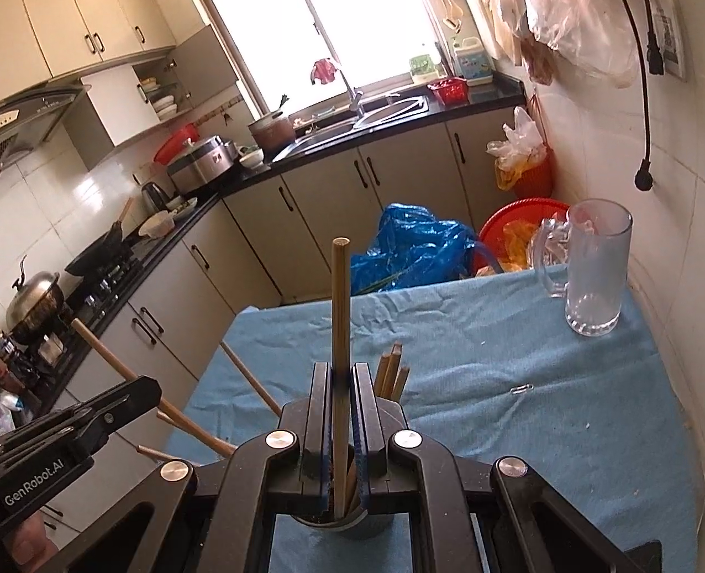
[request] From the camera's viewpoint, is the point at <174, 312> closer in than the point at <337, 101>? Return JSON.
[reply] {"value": true}
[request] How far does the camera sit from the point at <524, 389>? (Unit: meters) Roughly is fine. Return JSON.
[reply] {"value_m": 0.3}
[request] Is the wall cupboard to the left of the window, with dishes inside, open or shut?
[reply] The cupboard is open.
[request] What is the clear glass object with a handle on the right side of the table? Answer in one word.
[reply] Mug
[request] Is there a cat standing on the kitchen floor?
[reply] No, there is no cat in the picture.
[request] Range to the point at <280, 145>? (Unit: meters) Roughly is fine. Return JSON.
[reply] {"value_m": 1.7}
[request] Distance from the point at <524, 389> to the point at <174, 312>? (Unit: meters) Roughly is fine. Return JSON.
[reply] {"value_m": 1.2}
